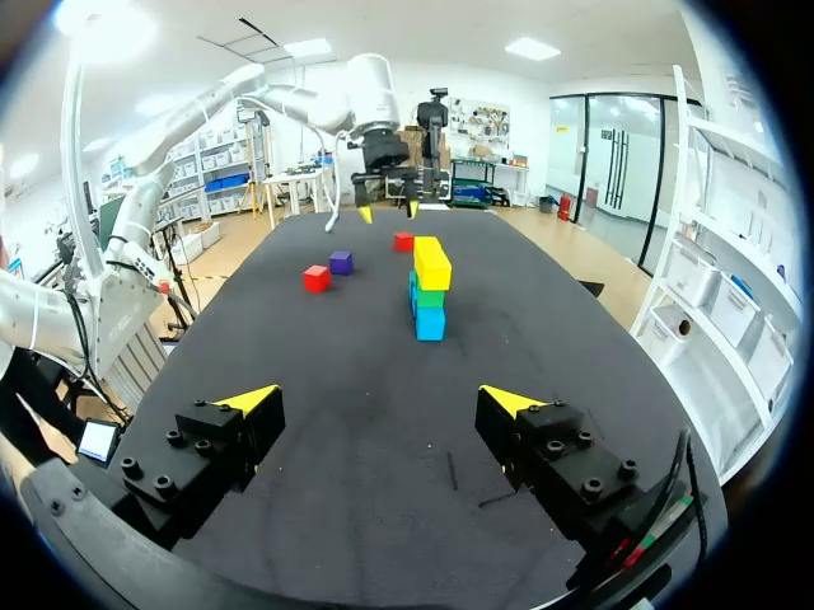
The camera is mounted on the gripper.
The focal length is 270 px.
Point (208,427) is 15.3 cm above the work surface.
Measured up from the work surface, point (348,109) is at 29.0 cm.
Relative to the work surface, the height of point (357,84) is 34.7 cm.
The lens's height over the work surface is 21.4 cm.
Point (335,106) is 30.0 cm above the work surface.
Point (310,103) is 31.5 cm above the work surface.
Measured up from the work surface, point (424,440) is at 0.0 cm.
